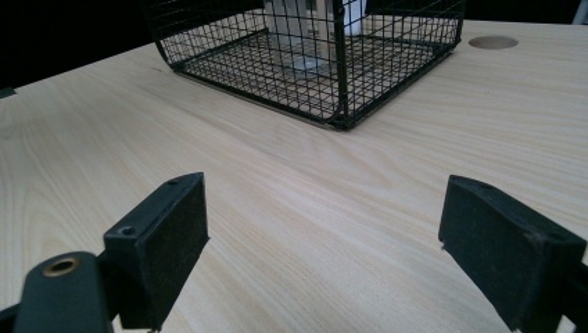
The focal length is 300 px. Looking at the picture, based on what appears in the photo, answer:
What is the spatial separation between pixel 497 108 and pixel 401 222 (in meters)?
0.147

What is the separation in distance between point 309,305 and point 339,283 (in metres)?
0.017

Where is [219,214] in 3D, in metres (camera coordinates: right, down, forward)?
(-0.047, 0.031, 0.192)

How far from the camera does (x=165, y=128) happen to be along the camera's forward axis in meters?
0.297

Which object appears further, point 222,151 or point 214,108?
point 214,108

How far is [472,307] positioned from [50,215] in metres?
0.268

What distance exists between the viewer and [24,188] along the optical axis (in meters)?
0.251

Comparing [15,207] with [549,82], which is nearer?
[15,207]

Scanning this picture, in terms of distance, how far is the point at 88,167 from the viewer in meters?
0.263

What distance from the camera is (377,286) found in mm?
139

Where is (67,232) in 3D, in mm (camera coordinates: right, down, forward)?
(-151, 44, 200)

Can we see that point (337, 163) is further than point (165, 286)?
Yes

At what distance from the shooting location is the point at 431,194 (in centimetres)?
17.8

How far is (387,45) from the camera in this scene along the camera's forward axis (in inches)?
15.27

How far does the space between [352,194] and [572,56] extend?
0.923 feet

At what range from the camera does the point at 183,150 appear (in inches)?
10.22

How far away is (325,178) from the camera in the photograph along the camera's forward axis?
204mm
